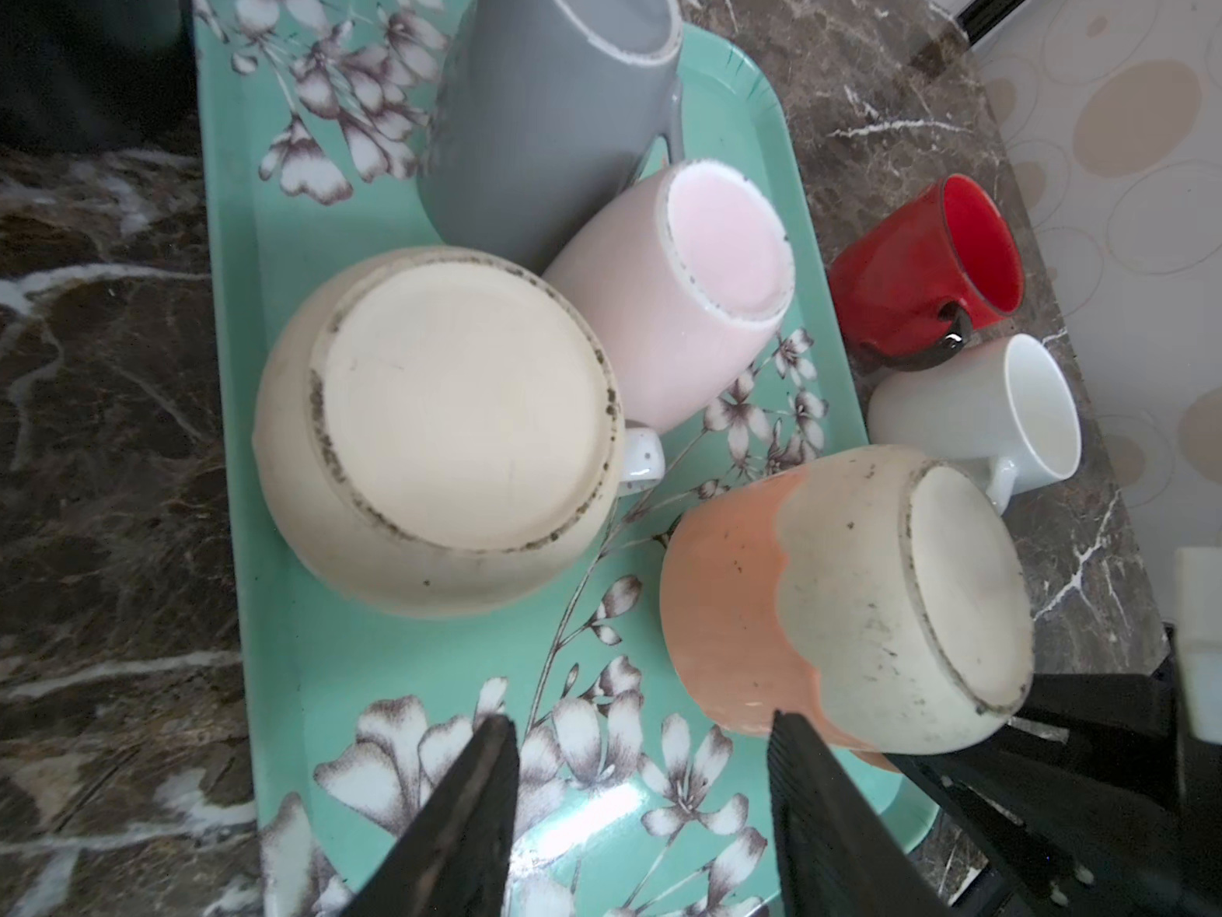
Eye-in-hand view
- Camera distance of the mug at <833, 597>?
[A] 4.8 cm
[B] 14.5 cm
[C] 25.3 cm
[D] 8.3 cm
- B
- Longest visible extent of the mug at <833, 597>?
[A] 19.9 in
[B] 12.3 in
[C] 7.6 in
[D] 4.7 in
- D
